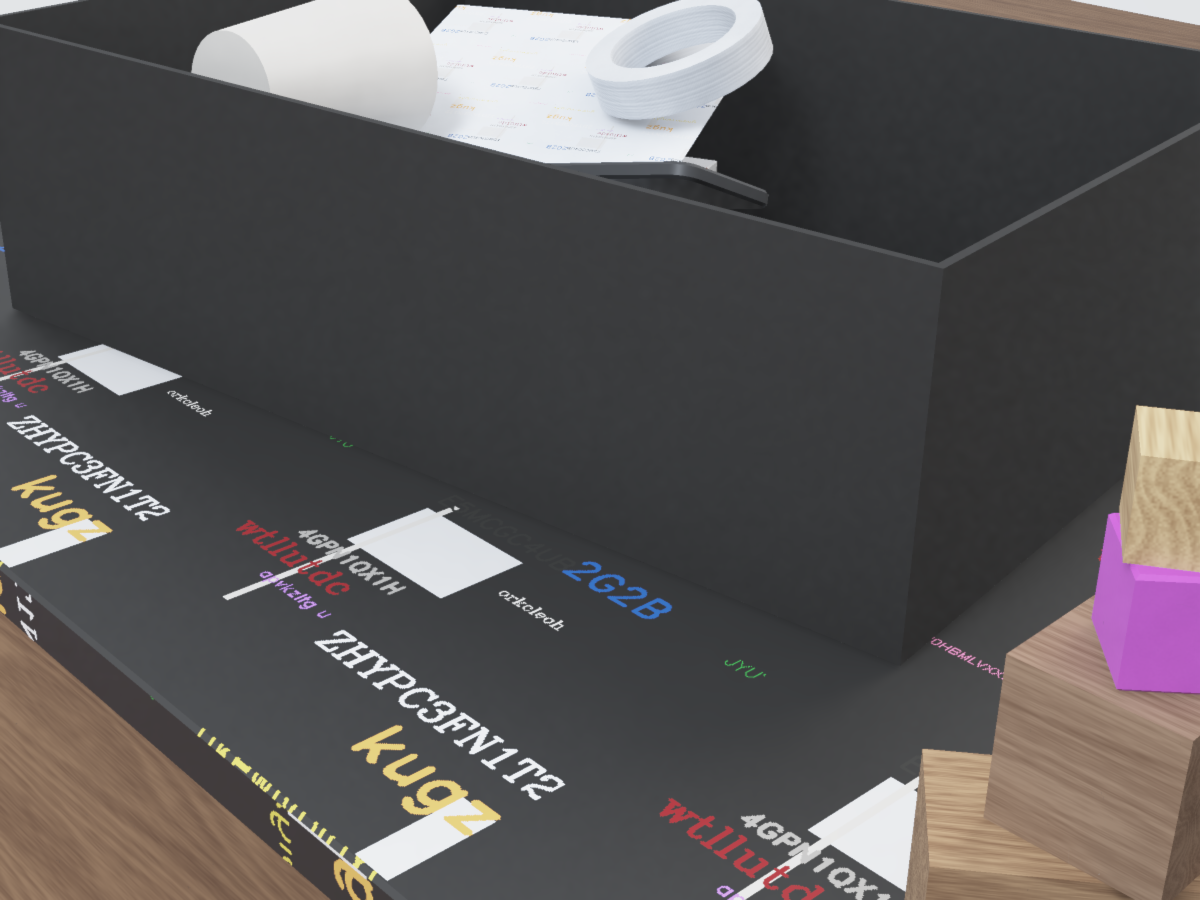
Input: Pixel x=25, y=364 is how far from the camera? Tell me briefly.
Output: In camera coordinates, pixel x=25, y=364 has a depth of 967 mm.
Input: How far is pixel x=984, y=151 from me, looking through this camera? Tell me briefly.
Output: The picture puts pixel x=984, y=151 at a depth of 1045 mm.
Input: Let me know the depth of the cup located at x=333, y=58. Use a full sentence.
Output: Measured from the camera, the cup located at x=333, y=58 is 925 mm away.
